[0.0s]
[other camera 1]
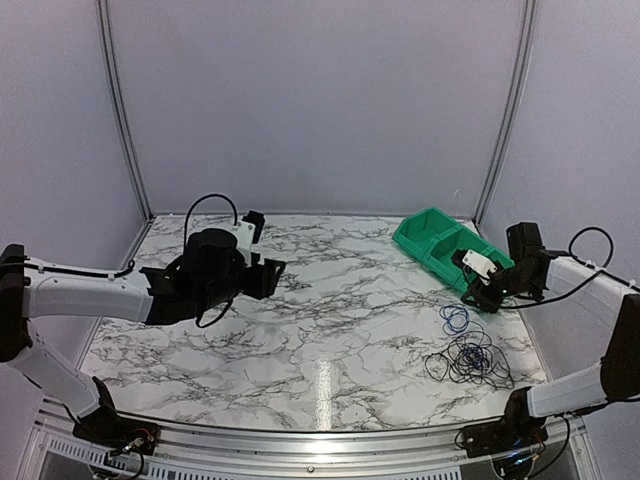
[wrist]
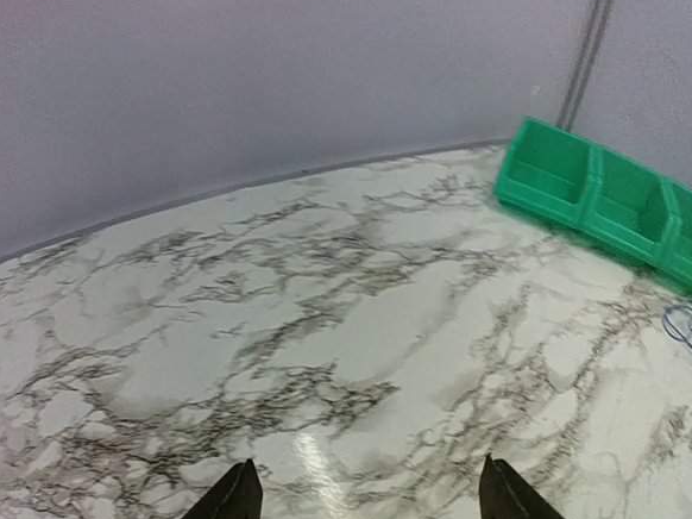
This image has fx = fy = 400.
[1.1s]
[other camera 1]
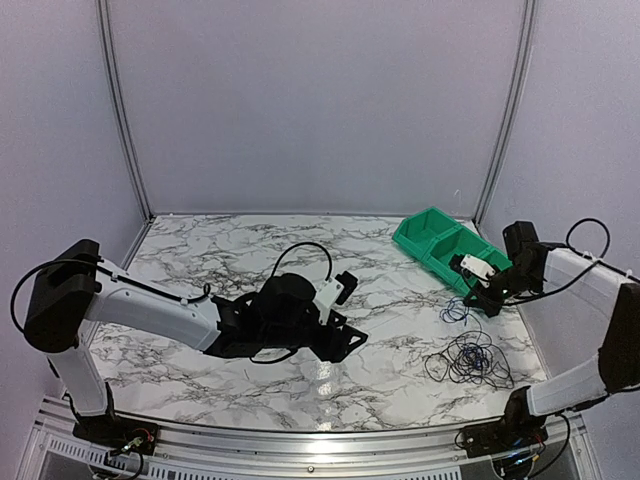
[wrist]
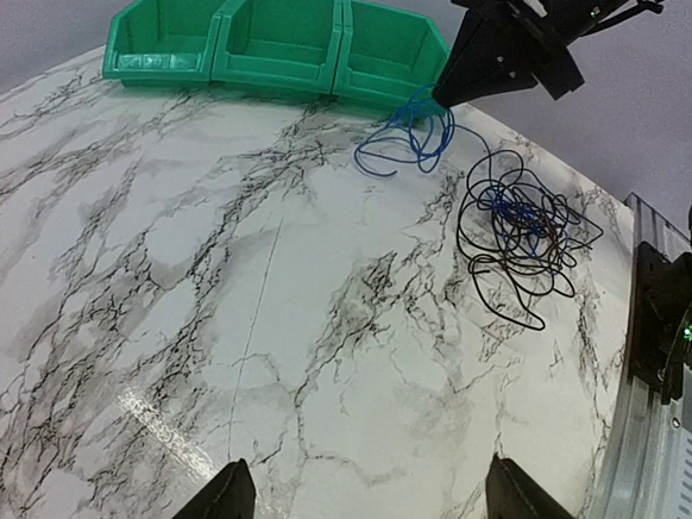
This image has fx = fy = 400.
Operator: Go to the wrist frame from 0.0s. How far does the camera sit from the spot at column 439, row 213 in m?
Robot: 0.483
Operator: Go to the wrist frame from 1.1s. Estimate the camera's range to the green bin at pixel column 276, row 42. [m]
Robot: 0.480
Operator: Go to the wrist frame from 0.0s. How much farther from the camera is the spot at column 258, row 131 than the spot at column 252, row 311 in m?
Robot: 0.129
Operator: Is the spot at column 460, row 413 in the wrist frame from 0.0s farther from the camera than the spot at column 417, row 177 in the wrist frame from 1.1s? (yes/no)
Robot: no
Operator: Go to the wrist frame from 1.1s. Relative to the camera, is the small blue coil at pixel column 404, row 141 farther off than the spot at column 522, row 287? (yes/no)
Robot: yes
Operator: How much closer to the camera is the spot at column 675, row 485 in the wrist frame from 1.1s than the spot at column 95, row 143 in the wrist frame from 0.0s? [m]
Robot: 0.191
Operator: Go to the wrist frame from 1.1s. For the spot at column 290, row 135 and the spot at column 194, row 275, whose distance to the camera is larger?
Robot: spot at column 290, row 135
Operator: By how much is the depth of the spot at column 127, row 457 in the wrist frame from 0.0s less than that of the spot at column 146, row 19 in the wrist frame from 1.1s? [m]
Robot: 0.129
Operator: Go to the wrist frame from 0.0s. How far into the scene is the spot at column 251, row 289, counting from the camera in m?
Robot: 0.381
